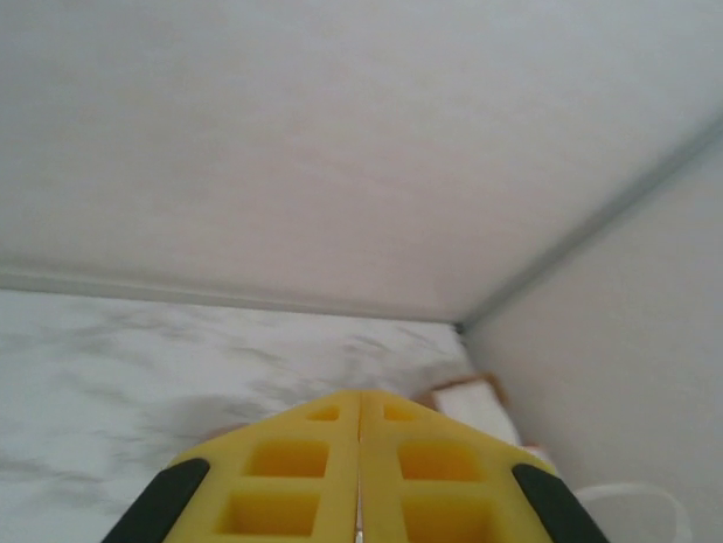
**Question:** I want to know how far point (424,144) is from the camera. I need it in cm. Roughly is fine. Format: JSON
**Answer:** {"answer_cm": 58}

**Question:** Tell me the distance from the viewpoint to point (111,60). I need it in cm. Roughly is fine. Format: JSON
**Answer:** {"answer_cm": 39}

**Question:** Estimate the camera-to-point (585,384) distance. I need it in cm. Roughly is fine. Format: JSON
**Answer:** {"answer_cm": 86}

